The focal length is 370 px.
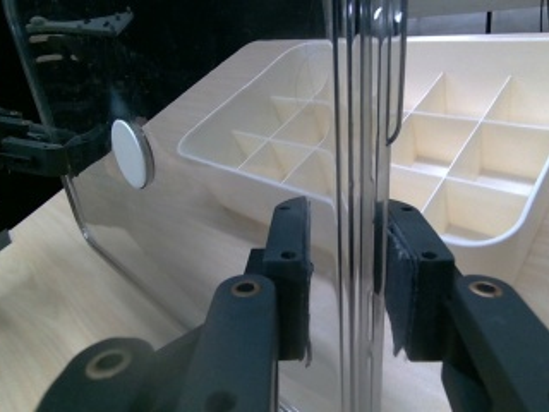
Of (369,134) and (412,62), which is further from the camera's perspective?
(412,62)

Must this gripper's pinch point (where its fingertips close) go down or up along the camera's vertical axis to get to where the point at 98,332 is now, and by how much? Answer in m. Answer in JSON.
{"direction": "down", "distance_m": 0.103}

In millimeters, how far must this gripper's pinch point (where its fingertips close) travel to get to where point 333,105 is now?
48

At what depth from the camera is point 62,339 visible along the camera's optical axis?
1.146 feet

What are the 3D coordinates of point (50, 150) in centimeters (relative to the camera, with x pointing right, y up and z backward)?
(-15.9, 4.0, -28.2)

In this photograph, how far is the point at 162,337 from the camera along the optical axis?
11.93 inches

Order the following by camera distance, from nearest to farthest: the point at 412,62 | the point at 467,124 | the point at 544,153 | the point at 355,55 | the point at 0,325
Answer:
the point at 355,55, the point at 544,153, the point at 467,124, the point at 412,62, the point at 0,325

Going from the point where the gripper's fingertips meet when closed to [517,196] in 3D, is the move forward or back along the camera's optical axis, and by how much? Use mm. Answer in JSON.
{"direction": "forward", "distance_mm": 97}

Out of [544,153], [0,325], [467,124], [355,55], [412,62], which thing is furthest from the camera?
[0,325]

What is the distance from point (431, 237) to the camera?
0.262ft

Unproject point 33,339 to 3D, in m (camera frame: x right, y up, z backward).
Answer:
(-0.222, -0.123, -0.367)

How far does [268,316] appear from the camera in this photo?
63mm

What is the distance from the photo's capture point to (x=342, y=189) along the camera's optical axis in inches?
3.05

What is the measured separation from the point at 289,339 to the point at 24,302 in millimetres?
431

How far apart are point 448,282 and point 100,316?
0.348 meters

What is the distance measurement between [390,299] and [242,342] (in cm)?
4.2

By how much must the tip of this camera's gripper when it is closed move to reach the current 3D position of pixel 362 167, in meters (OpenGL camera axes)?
(-0.001, 0.014, 0.036)

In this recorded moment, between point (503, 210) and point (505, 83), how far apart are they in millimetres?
123

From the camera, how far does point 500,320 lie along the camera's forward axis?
0.191 feet

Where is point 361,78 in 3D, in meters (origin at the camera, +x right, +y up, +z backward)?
(0.016, 0.024, -0.069)

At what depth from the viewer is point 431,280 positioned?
72 millimetres

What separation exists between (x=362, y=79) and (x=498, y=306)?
4.8cm

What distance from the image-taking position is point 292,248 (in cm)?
8.1

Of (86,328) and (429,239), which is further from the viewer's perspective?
(86,328)

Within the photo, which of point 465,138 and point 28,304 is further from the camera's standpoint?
point 28,304

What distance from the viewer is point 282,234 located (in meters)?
0.088

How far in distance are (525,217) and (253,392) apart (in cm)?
16.8
